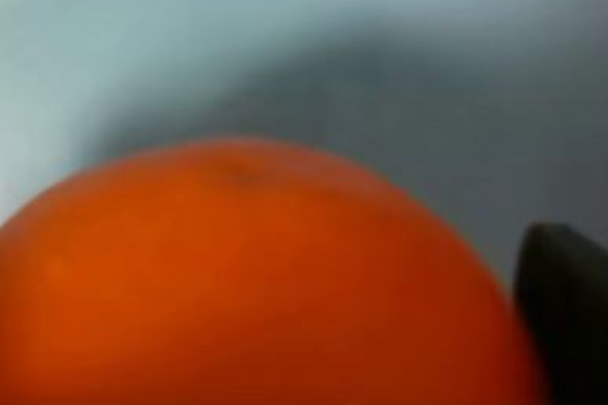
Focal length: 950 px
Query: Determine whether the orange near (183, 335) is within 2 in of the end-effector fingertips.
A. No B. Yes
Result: B
